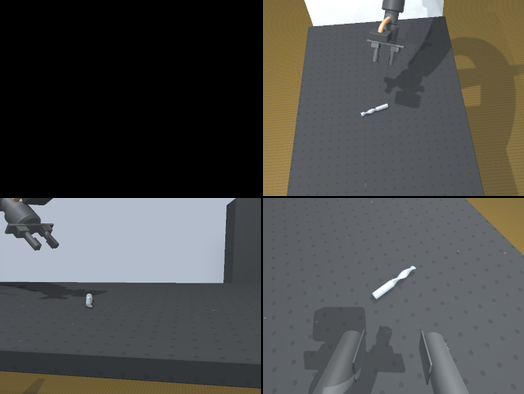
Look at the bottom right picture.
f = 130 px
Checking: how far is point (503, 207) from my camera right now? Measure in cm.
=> 137.7
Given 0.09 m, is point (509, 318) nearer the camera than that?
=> No
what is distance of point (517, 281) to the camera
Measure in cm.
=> 22.9
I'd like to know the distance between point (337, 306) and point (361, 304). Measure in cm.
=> 4.1
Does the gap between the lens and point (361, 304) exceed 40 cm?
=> No
